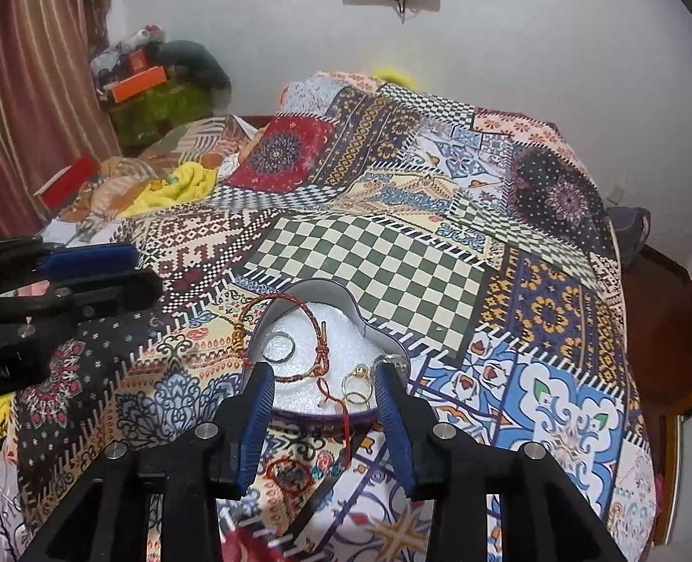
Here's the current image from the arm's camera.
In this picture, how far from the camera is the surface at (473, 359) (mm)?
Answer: 214 millimeters.
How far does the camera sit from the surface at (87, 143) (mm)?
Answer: 1154 millimeters.
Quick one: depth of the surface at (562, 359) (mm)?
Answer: 207 millimeters.
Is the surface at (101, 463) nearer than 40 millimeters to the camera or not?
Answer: No.
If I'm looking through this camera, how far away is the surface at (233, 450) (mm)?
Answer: 68 millimeters.
